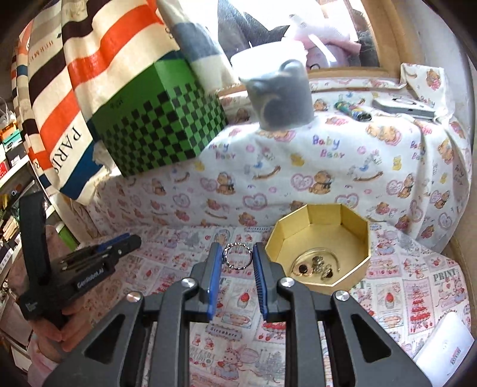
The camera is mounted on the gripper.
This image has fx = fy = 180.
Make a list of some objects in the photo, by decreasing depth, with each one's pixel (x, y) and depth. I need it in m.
- gold octagonal box: [325, 248]; 0.209 m
- green checkered box: [163, 116]; 0.188 m
- translucent plastic bucket: [274, 76]; 0.161 m

